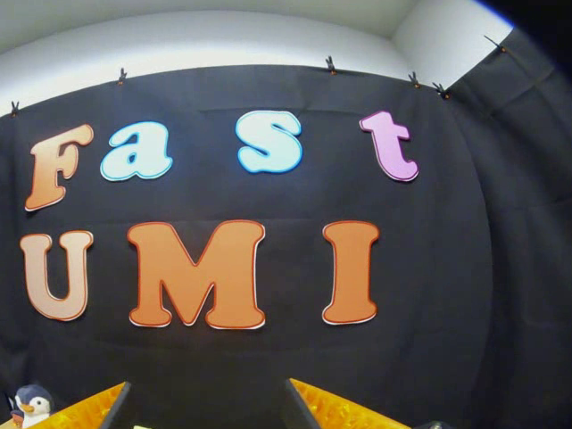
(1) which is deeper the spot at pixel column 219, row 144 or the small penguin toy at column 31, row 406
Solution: The spot at pixel column 219, row 144.
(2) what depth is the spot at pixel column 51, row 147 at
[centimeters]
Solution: About 83.0 cm.
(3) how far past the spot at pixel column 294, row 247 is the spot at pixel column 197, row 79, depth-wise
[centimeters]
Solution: About 15.8 cm.
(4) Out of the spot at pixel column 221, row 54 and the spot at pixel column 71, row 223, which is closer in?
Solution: The spot at pixel column 71, row 223.
